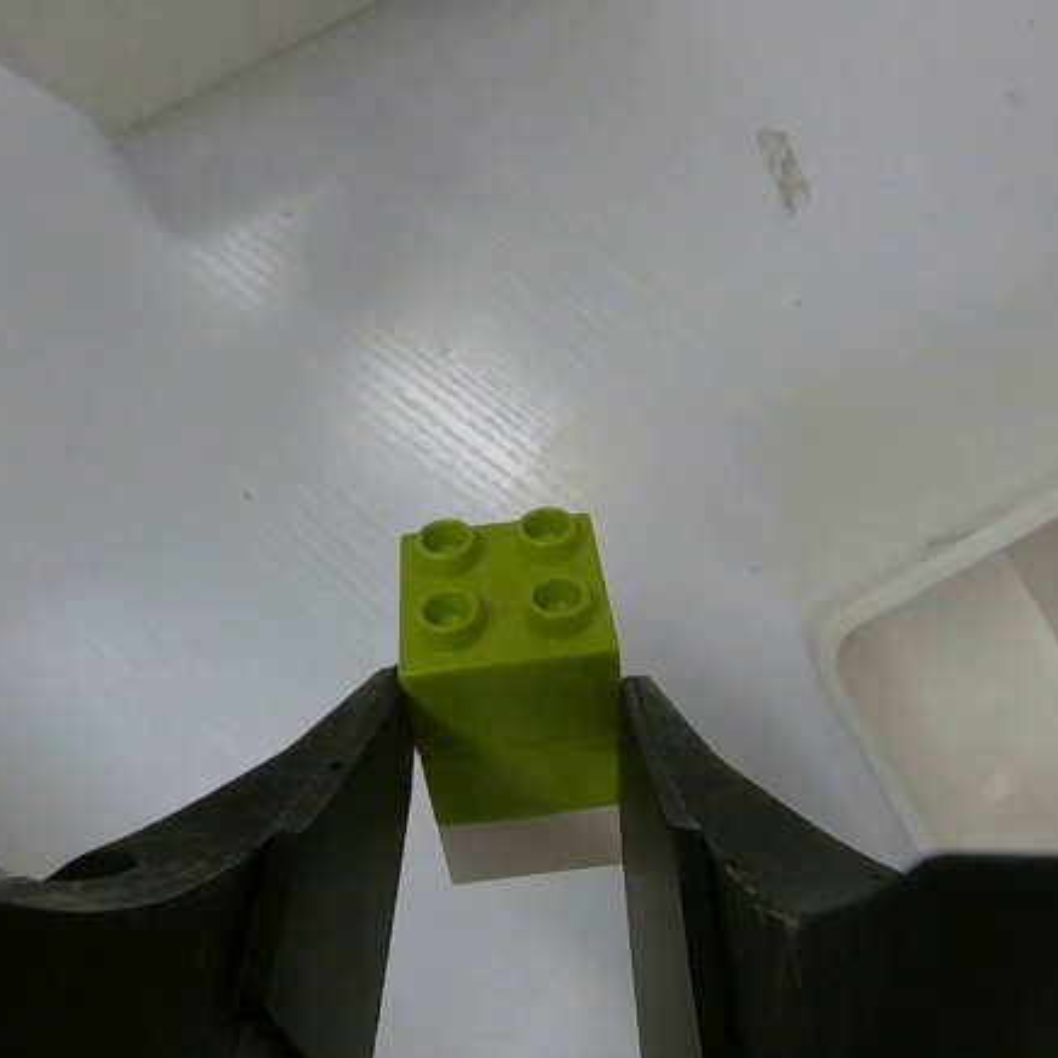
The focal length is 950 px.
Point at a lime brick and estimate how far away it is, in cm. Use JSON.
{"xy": [512, 654], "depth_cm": 13.5}
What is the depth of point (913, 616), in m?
0.333
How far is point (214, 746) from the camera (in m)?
0.352
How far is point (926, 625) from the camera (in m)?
0.333
